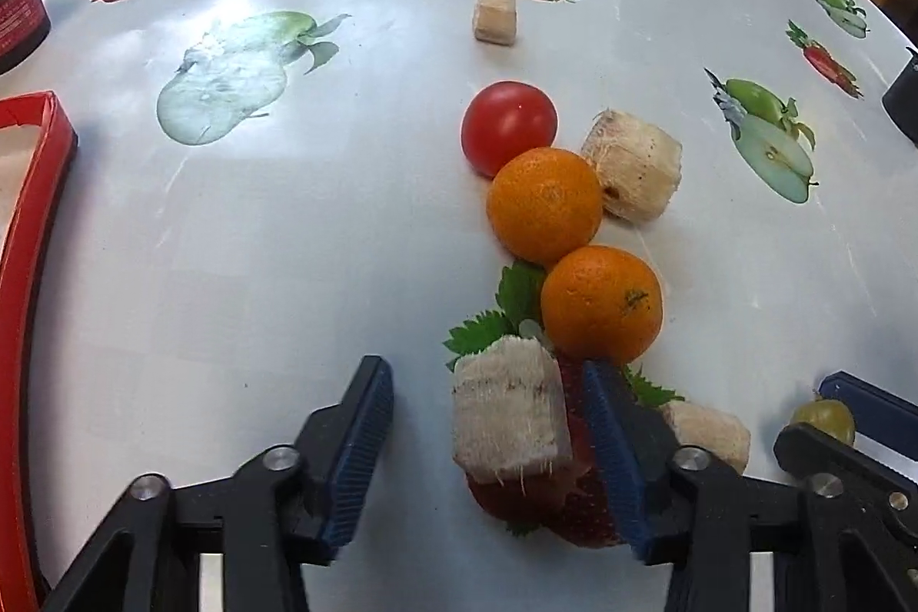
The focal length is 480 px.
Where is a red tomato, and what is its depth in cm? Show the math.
Pixel: (507, 126)
Opposite edges: (461, 148), (549, 98)
Apparent size = sqrt((549 - 461)**2 + (148 - 98)**2) = 101 px
Physical size ~ 3.4 cm
Distance = focal length * physical size / apparent size = 480 * 3.4 / 101 = 16.2 cm
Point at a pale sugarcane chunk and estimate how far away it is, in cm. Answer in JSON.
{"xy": [510, 410], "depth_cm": 10.1}
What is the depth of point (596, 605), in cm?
10.1
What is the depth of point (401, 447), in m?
0.12
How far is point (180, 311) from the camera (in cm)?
12.4
